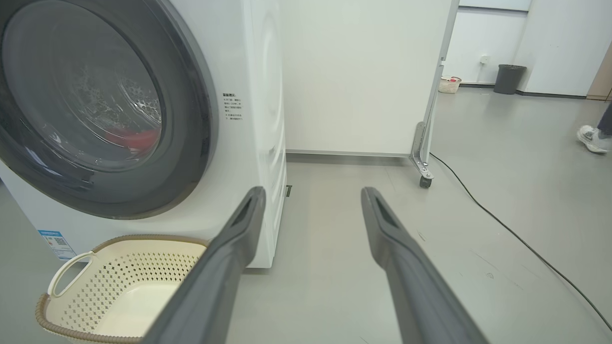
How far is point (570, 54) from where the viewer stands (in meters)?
2.186

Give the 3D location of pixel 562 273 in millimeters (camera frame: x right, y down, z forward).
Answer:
(712, 280, 636)

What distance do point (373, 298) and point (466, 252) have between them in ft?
1.152

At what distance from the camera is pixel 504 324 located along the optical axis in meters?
0.515

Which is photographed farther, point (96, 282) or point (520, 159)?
point (520, 159)

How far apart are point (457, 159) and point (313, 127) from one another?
77.6 cm

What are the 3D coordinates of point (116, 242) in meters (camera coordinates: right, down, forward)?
(-0.419, 0.154, 0.519)

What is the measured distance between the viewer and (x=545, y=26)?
2.137m

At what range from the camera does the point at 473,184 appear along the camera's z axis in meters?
1.048

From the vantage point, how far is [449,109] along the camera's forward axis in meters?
2.084

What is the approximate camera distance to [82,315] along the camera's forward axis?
1.425ft

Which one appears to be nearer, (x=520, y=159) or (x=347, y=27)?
(x=347, y=27)

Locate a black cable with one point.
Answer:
(509,229)

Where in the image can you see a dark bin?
(511, 79)

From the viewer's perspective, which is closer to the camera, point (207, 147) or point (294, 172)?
point (207, 147)

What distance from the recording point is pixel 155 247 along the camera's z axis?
0.546 meters

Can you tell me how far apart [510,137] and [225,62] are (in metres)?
1.816

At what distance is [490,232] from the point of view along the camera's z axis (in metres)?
0.790

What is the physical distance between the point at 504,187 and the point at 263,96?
109.4 cm
